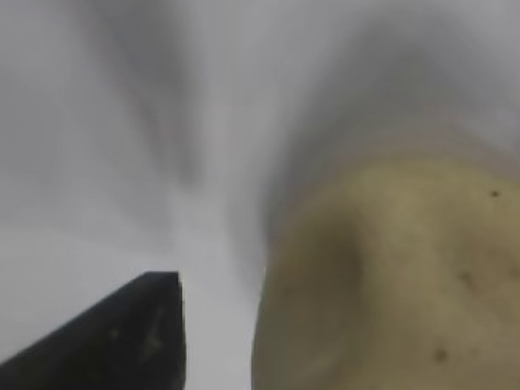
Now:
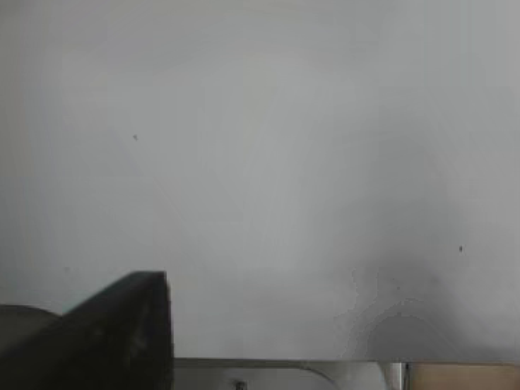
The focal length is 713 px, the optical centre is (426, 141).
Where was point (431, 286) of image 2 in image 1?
out of view
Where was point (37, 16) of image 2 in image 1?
out of view
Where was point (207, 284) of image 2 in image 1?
out of view
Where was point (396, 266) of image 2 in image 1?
out of view
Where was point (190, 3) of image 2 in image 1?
out of view
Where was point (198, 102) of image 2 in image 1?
out of view
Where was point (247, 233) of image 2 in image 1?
out of view
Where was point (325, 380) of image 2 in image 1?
out of view
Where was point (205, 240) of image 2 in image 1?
out of view
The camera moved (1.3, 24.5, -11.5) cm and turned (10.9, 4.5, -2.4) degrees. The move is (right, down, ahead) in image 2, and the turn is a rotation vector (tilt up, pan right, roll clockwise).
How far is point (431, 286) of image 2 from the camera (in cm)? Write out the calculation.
In image 1: out of view, so can't triangulate
Estimated depth ~ 32.3 cm
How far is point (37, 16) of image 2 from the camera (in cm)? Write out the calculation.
In image 1: out of view, so can't triangulate
Estimated depth ~ 30.0 cm
